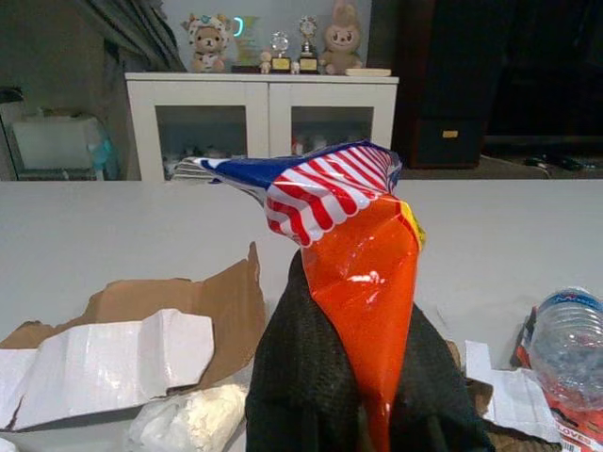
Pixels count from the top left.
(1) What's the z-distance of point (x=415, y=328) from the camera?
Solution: Looking through the camera, point (x=415, y=328) is about 0.066 metres away.
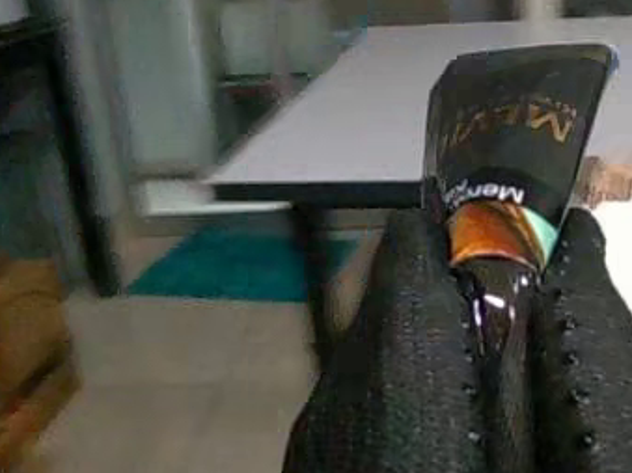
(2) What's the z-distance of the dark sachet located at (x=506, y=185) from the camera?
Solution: Looking through the camera, the dark sachet located at (x=506, y=185) is about 0.090 metres away.
